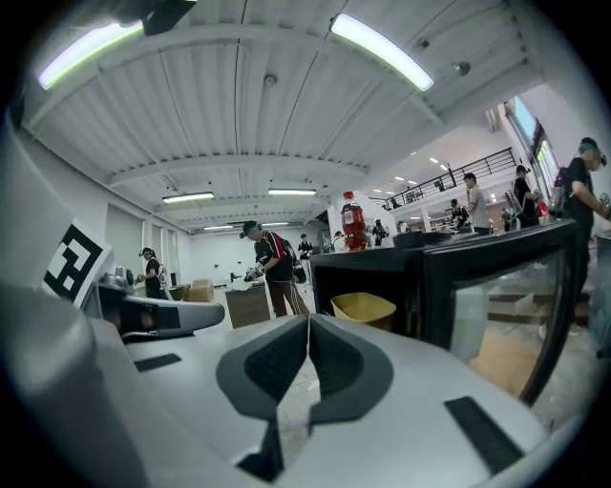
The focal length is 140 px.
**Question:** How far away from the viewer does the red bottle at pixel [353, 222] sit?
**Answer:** It's roughly 1.2 ft from the lens.

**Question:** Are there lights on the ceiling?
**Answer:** Yes, several long lights are on the ceiling.

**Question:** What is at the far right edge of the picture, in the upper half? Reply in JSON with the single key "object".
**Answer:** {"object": "person"}

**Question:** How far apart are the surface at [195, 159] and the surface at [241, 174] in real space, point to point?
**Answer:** My estimate is 3.2 ft.

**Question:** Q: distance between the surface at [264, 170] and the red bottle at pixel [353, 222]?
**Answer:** Best guess: 9.6 ft.

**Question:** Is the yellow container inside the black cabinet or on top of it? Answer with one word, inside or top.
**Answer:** Inside

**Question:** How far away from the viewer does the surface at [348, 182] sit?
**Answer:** Depth: 12.0 ft.

